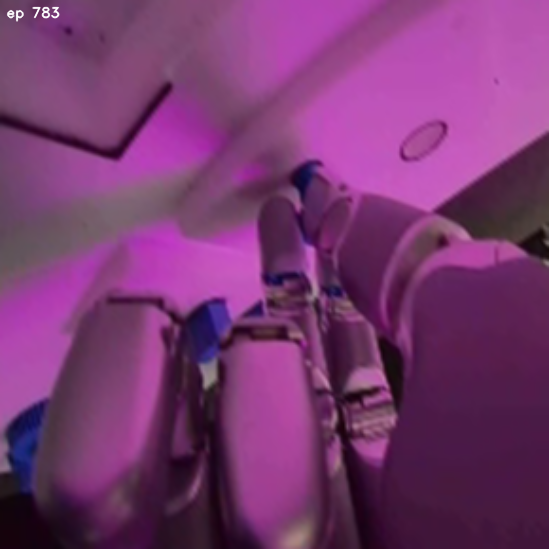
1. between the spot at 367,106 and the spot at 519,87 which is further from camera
The farther one is the spot at 519,87.
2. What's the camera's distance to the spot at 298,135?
About 4.7in.
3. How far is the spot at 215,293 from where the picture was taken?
I'd say 7.4in.
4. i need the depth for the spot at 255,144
It's roughly 4.6in from the lens.
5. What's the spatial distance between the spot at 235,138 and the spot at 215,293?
About 3.2in.
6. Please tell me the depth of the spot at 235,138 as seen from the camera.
4.5in from the camera.
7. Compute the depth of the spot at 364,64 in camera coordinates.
4.0in or so.
